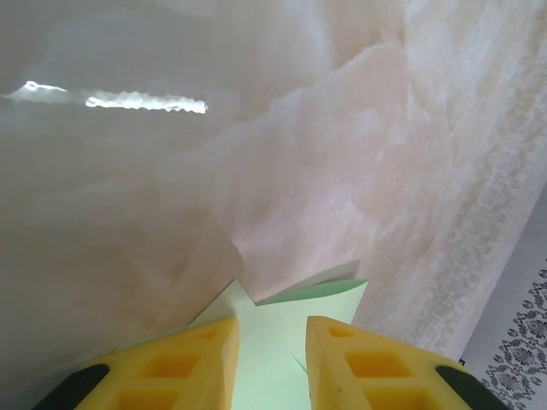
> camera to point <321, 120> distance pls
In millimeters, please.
About 84 millimetres
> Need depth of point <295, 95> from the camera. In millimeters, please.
About 75 millimetres
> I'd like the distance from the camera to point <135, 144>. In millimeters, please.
About 54 millimetres
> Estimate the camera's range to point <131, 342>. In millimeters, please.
About 69 millimetres
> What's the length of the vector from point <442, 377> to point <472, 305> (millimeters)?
About 419 millimetres
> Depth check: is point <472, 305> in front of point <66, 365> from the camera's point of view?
No
